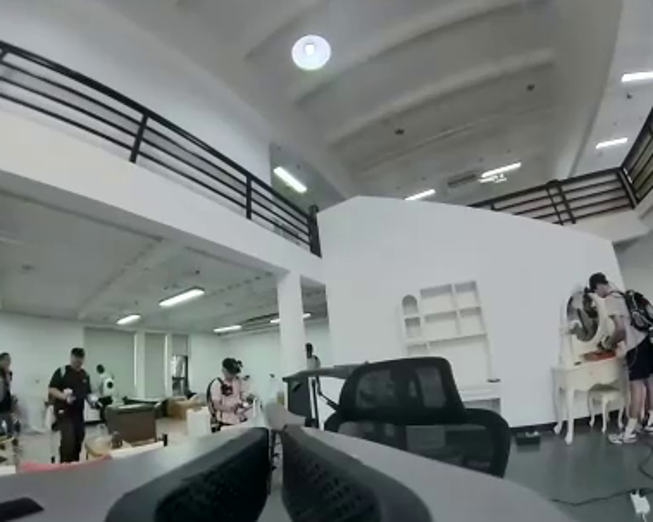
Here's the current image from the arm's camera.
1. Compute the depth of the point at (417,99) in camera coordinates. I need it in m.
5.65
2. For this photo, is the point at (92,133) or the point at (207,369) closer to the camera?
point at (92,133)
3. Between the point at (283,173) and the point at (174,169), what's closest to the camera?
point at (174,169)
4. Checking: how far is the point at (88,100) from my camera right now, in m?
1.90
